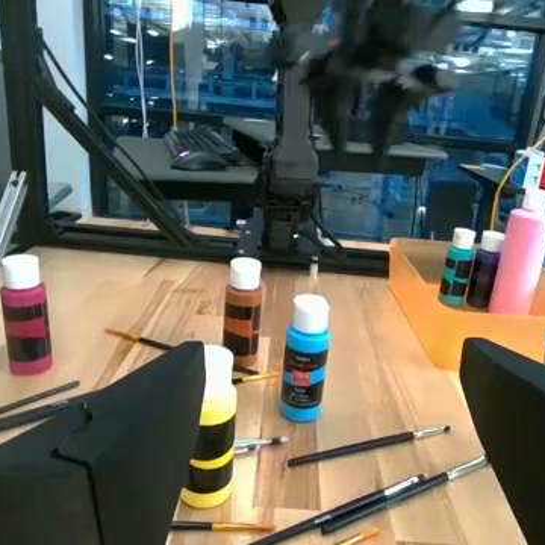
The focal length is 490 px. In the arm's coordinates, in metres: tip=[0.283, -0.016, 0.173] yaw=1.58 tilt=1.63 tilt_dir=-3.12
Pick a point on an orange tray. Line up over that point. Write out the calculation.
Orange tray: at (501, 329)
Where the gripper would land: below the picture
Offset right in the picture ≈ 0.198 m
Offset up in the picture ≈ 0.336 m
Picture right, in the arm's axes = (cos(yaw), sin(yaw)) = (cos(1.58), sin(1.58)) = (-0.009, 1.000)
Picture up, in the arm's axes = (-sin(yaw), cos(yaw)) = (-1.000, -0.009)
Move = offset right · picture right + offset up · picture up = 0.198 · (-0.009, 1.000) + 0.336 · (-1.000, -0.009) = (-0.338, 0.195) m
New position = tip + move = (0.283, -0.016) + (-0.338, 0.195) = (-0.055, 0.179) m
Distance to move = √((-0.338)² + 0.195²) = 0.390 m
Lined up already (within 0.02 m)? 0.390 ≥ 0.02, so no
